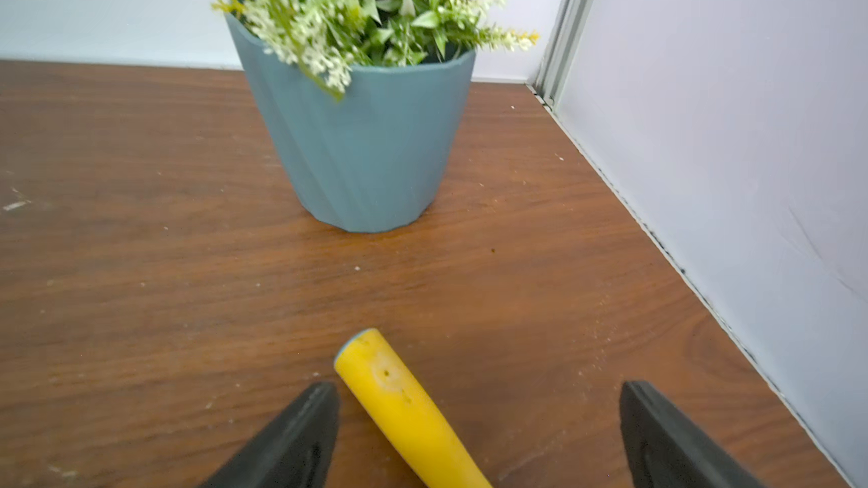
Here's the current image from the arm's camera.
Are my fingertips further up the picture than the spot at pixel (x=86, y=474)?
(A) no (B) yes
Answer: B
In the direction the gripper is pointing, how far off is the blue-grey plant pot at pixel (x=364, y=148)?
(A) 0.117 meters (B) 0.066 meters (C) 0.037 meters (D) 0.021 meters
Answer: A
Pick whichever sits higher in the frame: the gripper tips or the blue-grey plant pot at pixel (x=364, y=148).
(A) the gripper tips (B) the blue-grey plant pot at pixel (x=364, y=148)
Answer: B
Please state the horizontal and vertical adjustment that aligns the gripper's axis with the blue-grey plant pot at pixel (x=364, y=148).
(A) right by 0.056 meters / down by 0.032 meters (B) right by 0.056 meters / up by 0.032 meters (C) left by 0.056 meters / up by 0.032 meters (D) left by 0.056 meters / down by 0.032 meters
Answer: C
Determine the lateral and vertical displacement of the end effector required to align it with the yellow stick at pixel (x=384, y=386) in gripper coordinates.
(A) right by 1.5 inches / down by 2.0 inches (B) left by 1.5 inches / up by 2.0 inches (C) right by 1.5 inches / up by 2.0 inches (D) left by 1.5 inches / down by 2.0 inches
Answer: D
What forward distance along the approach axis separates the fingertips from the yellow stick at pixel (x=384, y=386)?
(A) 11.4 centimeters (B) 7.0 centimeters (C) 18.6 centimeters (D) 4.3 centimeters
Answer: D
